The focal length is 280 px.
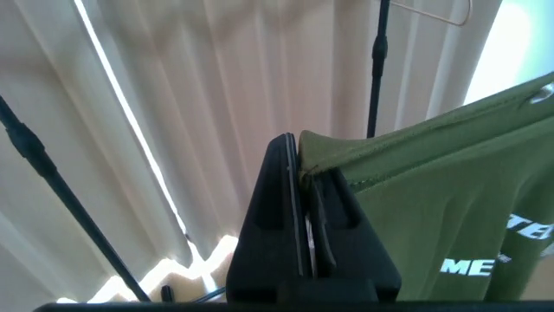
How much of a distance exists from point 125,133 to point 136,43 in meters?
0.25

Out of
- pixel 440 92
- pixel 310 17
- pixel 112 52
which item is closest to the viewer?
pixel 112 52

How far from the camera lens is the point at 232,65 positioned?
83.3 centimetres

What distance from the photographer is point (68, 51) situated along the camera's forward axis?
66.3 centimetres

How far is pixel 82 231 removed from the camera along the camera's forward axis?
928 mm

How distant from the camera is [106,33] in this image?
0.66 m

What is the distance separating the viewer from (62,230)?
898mm

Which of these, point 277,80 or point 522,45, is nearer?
point 277,80

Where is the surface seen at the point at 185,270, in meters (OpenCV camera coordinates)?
(-0.360, 0.468, 1.143)

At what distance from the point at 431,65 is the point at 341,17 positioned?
0.53 meters

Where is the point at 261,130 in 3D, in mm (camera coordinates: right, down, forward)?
(-44, -85, 972)

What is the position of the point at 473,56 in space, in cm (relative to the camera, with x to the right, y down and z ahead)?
(85.0, -42.1, 120.9)

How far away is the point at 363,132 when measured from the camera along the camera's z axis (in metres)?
1.17

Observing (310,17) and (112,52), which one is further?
(310,17)

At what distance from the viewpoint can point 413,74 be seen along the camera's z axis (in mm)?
1135

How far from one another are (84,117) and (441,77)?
1331mm

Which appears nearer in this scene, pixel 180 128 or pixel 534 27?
pixel 180 128

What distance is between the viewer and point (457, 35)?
111.9 cm

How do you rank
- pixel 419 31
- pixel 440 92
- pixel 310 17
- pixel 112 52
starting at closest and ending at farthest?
pixel 112 52 → pixel 310 17 → pixel 419 31 → pixel 440 92

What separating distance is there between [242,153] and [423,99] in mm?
833

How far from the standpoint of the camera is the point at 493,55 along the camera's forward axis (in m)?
1.20

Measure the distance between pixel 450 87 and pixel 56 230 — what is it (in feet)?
5.33

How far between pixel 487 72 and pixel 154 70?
4.439 ft
